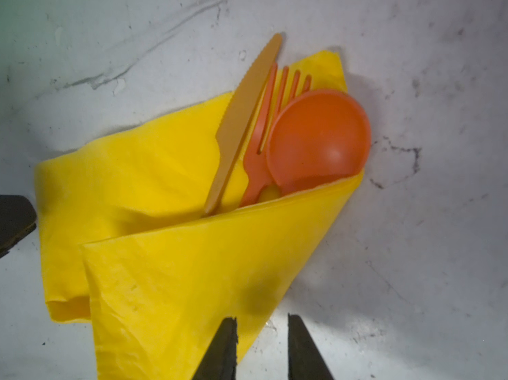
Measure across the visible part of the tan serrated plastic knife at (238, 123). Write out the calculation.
Real size ≈ 1.5 cm
Edge pixels: (222, 117), (249, 127)
Size in the image = √((249 - 222)² + (127 - 117)²) = 29 px
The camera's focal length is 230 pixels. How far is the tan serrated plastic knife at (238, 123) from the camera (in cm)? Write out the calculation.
Depth = focal length · real size / size in the image = 230 · 1.5 / 29 = 11.9 cm
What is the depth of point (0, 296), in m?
0.183
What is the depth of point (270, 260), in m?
0.104
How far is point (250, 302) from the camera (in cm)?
10.8
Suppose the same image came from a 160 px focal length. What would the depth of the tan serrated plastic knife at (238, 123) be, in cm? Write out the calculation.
Depth = focal length · real size / size in the image = 160 · 1.5 / 29 = 8.3 cm
